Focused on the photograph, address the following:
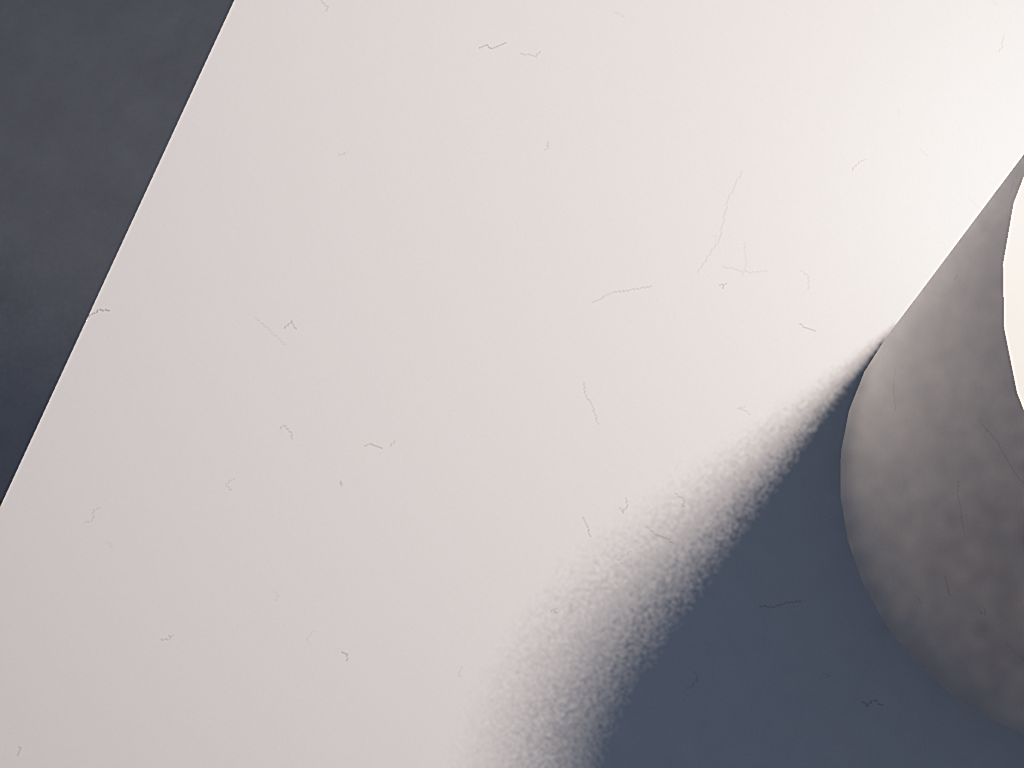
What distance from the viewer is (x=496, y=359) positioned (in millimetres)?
221

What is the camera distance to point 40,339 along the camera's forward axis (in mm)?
1732

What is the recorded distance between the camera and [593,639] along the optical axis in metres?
0.21

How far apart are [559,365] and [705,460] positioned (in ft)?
0.08

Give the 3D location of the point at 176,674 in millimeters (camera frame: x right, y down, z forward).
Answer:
(-43, 38, 210)

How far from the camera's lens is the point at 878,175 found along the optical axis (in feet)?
0.75

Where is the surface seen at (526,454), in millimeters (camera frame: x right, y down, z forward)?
(2, 9, 218)

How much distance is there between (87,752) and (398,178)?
8.8 centimetres

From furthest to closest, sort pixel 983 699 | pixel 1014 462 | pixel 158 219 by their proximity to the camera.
pixel 158 219 → pixel 983 699 → pixel 1014 462

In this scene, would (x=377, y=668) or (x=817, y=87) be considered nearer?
(x=377, y=668)

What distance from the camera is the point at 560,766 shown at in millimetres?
207

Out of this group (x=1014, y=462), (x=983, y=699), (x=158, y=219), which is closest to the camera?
(x=1014, y=462)

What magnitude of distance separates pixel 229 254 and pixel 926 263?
97mm

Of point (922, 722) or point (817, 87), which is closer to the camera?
point (922, 722)

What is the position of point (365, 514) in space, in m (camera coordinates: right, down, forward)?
(-0.019, 0.017, 0.215)

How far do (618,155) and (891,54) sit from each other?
0.04 metres

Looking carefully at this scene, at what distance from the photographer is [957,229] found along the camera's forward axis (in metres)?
0.23

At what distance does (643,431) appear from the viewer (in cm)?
21.8

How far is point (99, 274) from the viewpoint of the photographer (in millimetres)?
1752

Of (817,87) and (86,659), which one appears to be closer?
(86,659)

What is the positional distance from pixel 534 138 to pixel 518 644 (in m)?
0.07

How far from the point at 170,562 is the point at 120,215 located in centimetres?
161.5

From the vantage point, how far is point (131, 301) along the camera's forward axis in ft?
0.73
